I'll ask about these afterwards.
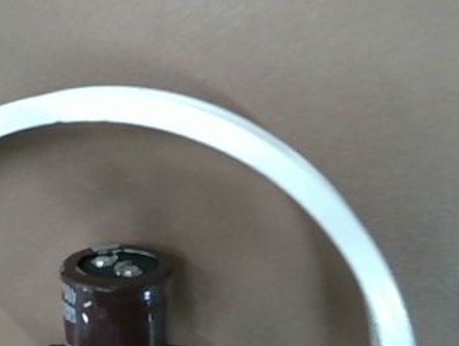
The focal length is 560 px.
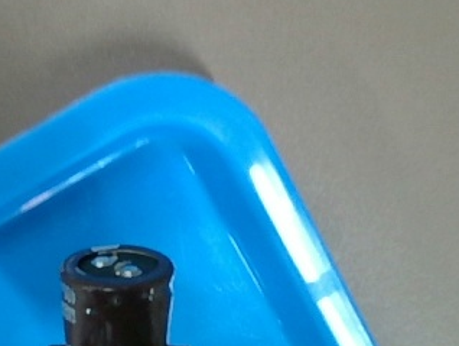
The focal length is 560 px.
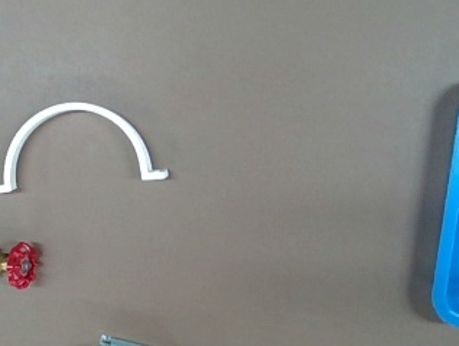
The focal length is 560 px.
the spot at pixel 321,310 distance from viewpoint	26 in
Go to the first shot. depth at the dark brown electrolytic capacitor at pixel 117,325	5 in
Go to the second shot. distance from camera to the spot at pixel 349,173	8 in
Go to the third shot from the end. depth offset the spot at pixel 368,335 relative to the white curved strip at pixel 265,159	1 in
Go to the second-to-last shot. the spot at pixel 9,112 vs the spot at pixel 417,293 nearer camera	the spot at pixel 9,112
